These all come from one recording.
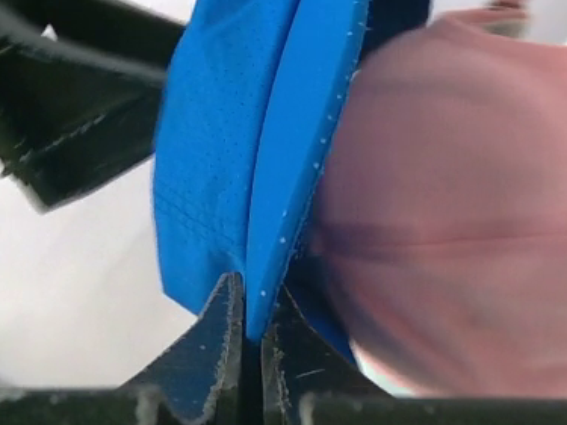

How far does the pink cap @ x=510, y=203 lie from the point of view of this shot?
8.0 inches
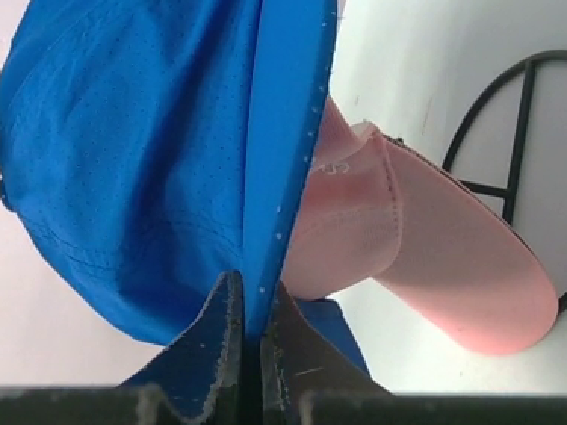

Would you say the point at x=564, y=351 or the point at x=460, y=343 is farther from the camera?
the point at x=460, y=343
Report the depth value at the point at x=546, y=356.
10.6 inches
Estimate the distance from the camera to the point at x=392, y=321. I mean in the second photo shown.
16.1 inches
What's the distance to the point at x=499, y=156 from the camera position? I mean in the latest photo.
13.1 inches
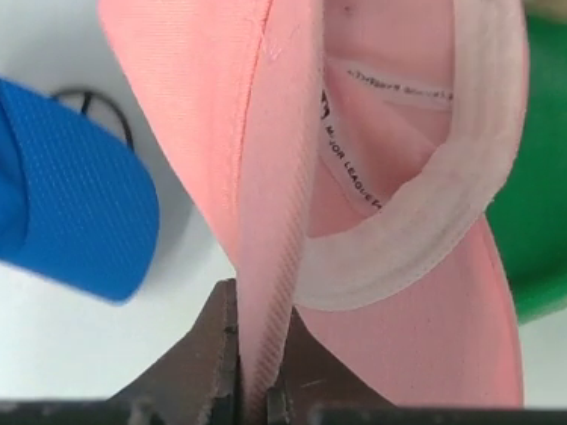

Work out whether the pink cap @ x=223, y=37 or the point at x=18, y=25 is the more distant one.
the point at x=18, y=25
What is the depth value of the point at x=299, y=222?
3.6 inches
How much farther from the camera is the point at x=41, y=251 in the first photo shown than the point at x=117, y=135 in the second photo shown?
20.4 inches
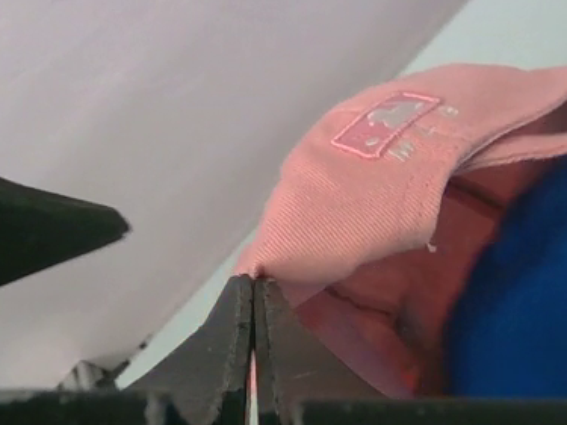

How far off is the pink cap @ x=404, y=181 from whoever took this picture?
6.2 inches
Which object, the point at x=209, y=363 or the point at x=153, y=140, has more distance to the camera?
the point at x=153, y=140
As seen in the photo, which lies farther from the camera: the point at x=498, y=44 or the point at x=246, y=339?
the point at x=498, y=44
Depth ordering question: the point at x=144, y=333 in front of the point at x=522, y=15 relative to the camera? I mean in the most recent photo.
no
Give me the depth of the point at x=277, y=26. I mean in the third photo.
4.0 inches
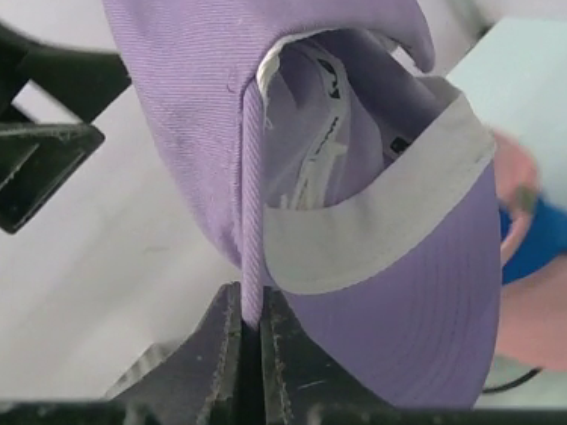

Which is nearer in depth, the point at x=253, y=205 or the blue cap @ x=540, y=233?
the point at x=253, y=205
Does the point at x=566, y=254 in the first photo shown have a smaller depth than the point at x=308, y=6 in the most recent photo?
no
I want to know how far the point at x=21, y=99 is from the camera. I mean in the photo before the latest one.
21.3 inches
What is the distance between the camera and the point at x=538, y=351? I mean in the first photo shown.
8.1 inches
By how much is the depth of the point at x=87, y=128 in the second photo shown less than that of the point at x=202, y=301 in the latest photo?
30.3 inches
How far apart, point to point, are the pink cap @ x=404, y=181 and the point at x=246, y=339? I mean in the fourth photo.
2.9 inches
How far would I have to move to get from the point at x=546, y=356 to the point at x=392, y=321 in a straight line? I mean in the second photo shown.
5.8 inches
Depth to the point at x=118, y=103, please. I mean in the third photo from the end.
19.3 inches
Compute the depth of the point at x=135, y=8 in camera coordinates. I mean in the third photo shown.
5.3 inches
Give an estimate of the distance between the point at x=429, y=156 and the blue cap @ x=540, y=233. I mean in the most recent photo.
11.3 inches
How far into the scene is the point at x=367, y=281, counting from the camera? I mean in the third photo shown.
6.7 inches
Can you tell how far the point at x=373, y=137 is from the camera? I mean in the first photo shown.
8.3 inches
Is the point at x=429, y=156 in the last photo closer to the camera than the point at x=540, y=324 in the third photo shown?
yes
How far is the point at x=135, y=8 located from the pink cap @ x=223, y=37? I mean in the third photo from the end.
1.3 inches
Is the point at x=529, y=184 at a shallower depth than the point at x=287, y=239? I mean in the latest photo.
no
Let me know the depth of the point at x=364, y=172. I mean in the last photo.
7.9 inches
